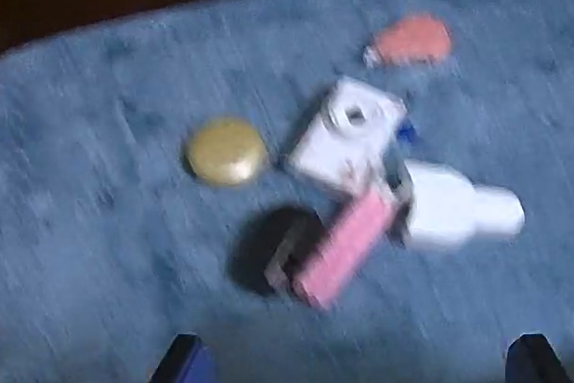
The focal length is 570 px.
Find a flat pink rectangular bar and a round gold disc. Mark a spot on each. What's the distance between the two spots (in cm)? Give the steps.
Flat pink rectangular bar: at (347, 250), depth ≈ 35.3 cm
Round gold disc: at (227, 152), depth ≈ 38.3 cm
Difference across the image ≈ 10.4 cm
Depth difference = 38.3 − 35.3 = 3.0 cm
Distance = √(difference across the image² + depth difference²) = √(10.4² + 3.0²) = 10.8 cm
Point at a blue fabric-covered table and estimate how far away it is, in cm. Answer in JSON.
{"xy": [129, 155], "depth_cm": 39.0}
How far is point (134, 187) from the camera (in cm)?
37.7
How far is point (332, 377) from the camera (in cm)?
33.0
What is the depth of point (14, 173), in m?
0.37
